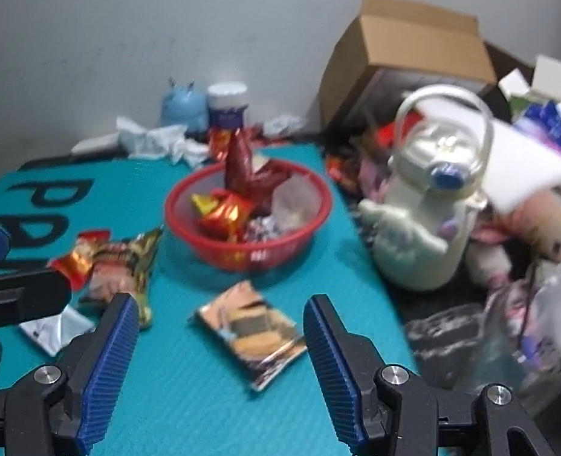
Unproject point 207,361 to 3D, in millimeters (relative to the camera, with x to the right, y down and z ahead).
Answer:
(-59, 114, 299)

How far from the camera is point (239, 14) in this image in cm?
57.8

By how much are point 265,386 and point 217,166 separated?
11.11 inches

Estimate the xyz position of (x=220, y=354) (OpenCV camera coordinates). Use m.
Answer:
(-0.049, 0.109, 0.306)

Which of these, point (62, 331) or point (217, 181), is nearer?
point (62, 331)

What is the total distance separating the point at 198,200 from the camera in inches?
16.94

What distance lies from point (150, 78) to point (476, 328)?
64.1cm

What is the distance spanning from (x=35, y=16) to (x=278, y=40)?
46.3 centimetres

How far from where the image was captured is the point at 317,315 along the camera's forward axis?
11.1cm

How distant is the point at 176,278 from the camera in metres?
0.38

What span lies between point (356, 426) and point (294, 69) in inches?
26.45

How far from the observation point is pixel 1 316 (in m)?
0.09

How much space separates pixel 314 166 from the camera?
56.6cm

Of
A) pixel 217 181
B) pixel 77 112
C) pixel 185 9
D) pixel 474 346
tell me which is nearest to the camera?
pixel 474 346

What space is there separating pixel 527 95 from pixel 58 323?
68.7cm

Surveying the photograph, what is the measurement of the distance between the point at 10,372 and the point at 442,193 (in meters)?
0.42

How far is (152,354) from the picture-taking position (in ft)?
0.98

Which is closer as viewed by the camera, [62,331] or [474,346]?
[62,331]

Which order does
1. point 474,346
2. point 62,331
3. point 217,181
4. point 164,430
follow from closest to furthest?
point 164,430
point 62,331
point 474,346
point 217,181

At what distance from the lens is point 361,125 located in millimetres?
650

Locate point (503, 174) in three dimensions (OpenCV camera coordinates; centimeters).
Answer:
(20.8, -4.5, 29.8)

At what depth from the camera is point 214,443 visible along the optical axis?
23.9cm

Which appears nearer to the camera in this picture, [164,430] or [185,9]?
[164,430]
